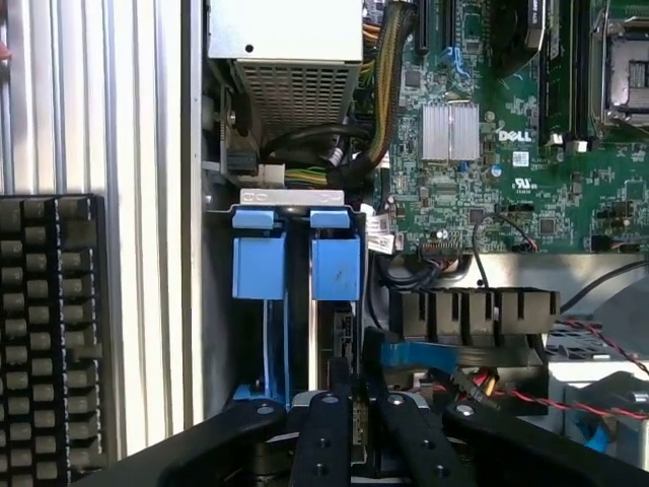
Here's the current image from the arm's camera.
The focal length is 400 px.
Give me the depth of the disk at <344, 340>. Answer in m. A rough figure will do.
roughly 0.18 meters
Give me the depth of the surface at <547, 414>. Answer in m. A rough figure will do.
roughly 0.24 meters
Give me the depth of the surface at <196, 379>. Answer in m. A rough figure will do.
roughly 0.16 meters
Give me the depth of the surface at <425, 414>. Answer in m. A rough figure will do.
roughly 0.10 meters
Give me the depth of the surface at <416, 130>. Answer in m. A rough figure will do.
roughly 0.31 meters
Give me the depth of the surface at <637, 348>. Answer in m. A rough figure will do.
roughly 0.25 meters
How far does the surface at <336, 340> lie from the point of view of this shot? Answer in m. A rough figure will do.
roughly 0.18 meters
